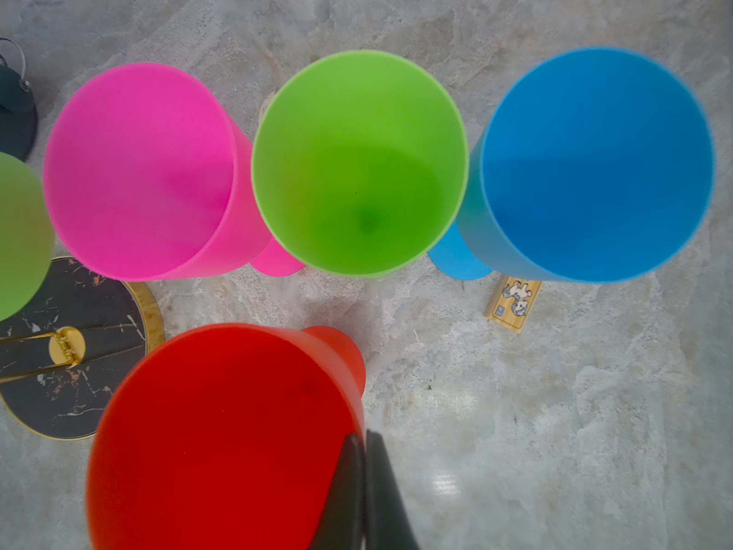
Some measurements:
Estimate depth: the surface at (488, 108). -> 282 millimeters.
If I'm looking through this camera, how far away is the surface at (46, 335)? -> 268 millimeters.
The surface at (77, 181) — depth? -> 134 millimeters.
